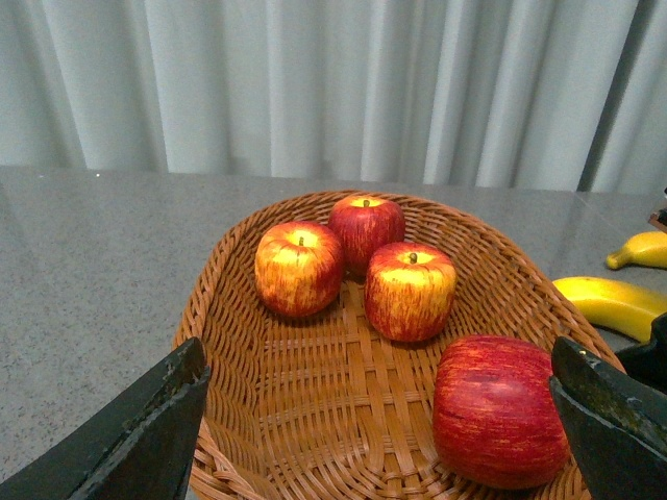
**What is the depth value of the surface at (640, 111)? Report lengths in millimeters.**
591 mm

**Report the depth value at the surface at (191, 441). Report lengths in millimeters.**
89 mm

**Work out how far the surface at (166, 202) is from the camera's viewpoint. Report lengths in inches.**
21.7 in

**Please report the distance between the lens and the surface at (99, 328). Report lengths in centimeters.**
32.9 cm

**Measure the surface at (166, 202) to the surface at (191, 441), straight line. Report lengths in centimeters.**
51.2 cm

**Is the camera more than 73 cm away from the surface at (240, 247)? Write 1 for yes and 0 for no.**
0

